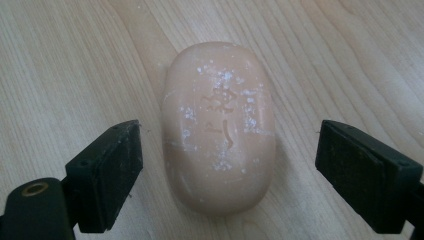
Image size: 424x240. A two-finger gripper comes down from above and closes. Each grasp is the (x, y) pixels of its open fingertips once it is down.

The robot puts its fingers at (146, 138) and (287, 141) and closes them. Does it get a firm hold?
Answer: Yes

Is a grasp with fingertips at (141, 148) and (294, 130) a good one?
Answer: Yes

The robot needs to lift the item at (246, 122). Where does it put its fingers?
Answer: [[146, 128], [287, 125]]

